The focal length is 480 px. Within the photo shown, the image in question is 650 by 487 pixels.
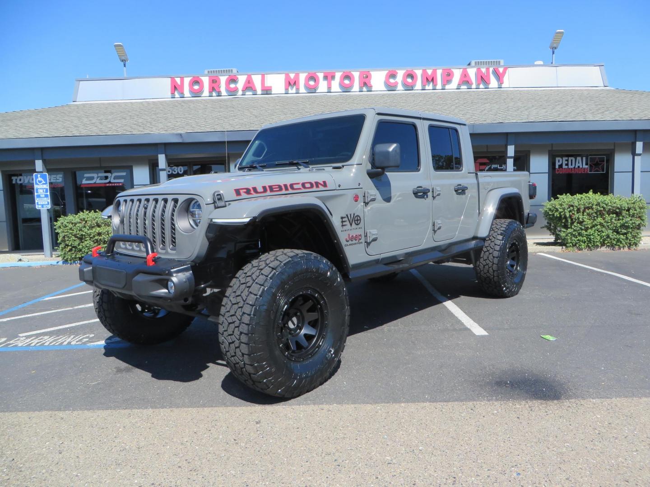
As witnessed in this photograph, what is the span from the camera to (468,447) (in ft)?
8.66

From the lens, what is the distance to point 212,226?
10.0 ft

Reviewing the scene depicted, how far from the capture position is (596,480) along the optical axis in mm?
2314

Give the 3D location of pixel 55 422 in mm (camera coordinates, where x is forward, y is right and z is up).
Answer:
(3090, -1745, -1163)

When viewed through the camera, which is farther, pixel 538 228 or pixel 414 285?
pixel 538 228

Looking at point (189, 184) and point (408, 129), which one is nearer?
point (189, 184)

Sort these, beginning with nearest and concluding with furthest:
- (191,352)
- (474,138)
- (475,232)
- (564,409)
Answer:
(564,409), (191,352), (475,232), (474,138)

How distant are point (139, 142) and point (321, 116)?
901 cm

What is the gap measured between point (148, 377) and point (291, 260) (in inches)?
63.8

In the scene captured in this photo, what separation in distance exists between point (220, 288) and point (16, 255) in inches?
479

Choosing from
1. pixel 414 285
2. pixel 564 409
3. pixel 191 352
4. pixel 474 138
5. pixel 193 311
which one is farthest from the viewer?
pixel 474 138

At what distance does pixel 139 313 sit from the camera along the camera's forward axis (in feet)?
14.3

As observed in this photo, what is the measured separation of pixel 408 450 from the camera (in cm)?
263

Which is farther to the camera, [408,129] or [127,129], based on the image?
[127,129]

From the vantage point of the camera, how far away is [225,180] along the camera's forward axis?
3.44 metres

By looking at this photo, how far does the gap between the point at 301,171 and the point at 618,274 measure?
6145mm

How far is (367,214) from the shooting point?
3.96 meters

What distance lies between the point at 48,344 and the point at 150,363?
142 cm

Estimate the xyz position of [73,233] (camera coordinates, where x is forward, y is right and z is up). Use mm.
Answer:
(10562, -5574, 215)

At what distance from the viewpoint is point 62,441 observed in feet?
9.35

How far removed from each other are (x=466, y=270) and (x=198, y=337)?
198 inches

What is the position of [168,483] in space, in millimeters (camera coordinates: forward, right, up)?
(2404, -789, -1210)

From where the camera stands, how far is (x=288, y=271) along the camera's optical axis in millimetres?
3189
